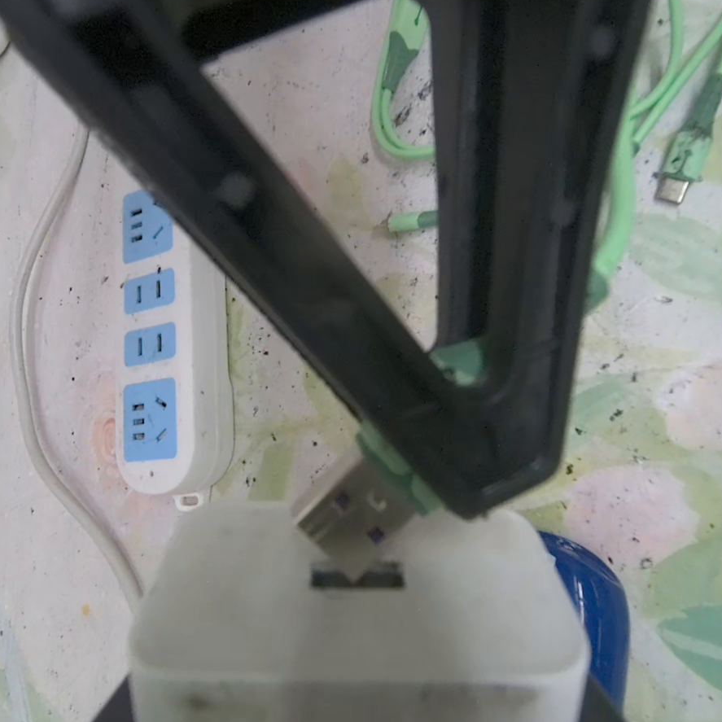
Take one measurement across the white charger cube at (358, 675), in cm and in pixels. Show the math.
Actual size ≈ 5.4 cm
Opposite edges: (130, 675), (586, 675)
Size in the image = 586 - 130 = 456 px
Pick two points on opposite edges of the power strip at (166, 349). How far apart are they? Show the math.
Actual size ≈ 5.3 cm
Opposite edges: (122, 349), (225, 351)
Size in the image = √((225 - 122)² + (351 - 349)²) = 103 px
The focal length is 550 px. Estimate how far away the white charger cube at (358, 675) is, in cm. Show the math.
Depth = focal length × actual size / size in the image = 550 × 5.4 / 456 = 6.5 cm
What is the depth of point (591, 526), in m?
0.193
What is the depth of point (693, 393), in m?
0.183
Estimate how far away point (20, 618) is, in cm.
33.8
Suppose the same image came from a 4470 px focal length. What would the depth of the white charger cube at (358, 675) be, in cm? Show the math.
Depth = focal length × actual size / size in the image = 4470 × 5.4 / 456 = 52.9 cm
